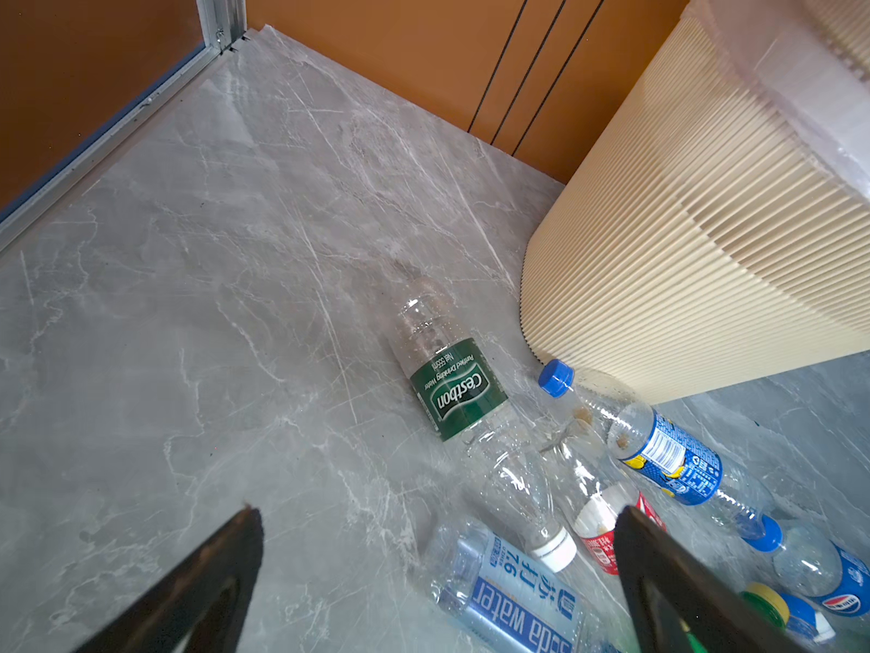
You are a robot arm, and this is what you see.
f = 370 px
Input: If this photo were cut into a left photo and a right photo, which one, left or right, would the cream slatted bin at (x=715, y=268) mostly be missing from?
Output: left
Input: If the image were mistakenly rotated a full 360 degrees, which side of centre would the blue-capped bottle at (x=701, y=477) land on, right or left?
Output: right
